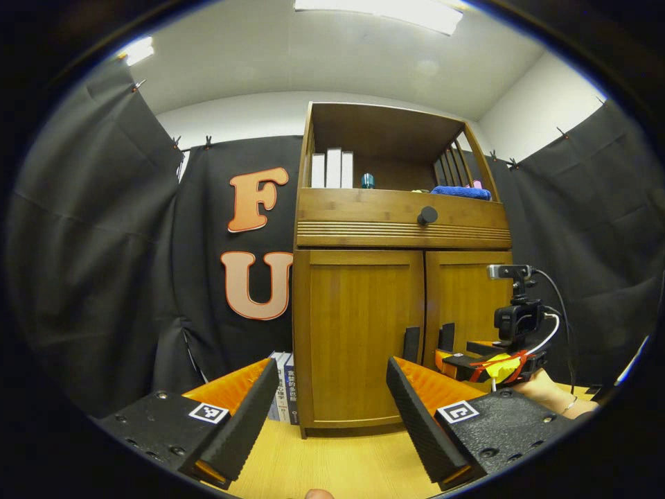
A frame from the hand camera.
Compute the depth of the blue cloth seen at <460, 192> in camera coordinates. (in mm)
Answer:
521 millimeters.
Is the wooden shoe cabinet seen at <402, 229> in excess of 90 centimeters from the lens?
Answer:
No.
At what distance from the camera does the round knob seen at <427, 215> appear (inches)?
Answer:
17.2 inches.
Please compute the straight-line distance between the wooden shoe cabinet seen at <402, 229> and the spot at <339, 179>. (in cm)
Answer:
23.9 centimeters.
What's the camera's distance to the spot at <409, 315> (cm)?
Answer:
43.4 centimeters.
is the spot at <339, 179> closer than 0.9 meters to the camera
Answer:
Yes.
